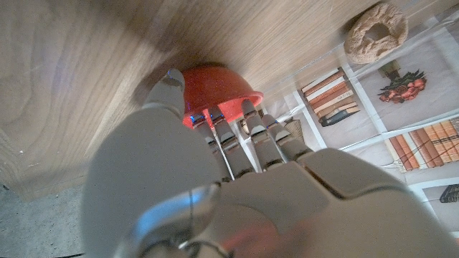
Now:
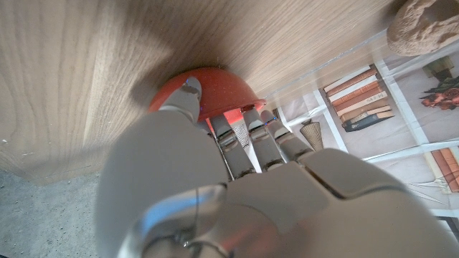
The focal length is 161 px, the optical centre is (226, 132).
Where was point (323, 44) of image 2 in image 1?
[297, 55]
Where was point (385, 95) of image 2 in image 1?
[351, 93]
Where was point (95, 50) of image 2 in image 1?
[125, 72]
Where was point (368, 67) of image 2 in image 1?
[337, 70]
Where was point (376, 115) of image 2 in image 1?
[345, 111]
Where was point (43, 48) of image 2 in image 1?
[89, 73]
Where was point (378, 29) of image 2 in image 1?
[338, 42]
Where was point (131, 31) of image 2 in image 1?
[155, 57]
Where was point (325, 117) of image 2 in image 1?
[304, 115]
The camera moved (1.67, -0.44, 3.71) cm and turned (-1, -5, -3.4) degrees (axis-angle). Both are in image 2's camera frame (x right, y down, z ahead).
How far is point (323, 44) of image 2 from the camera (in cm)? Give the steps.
In image 1: (297, 55)
Lens distortion: small, but non-square pixels can throw off triangulation
Estimated depth ≈ 22.9 cm
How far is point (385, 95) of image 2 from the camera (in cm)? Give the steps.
In image 1: (351, 93)
Lens distortion: small
With the camera's turn undone = (351, 93) rotated by (1, 5, 3.4) degrees = (378, 95)
Shift in x = 378 - 385 = -7 px, too small to triangulate
Estimated depth ≈ 45.0 cm
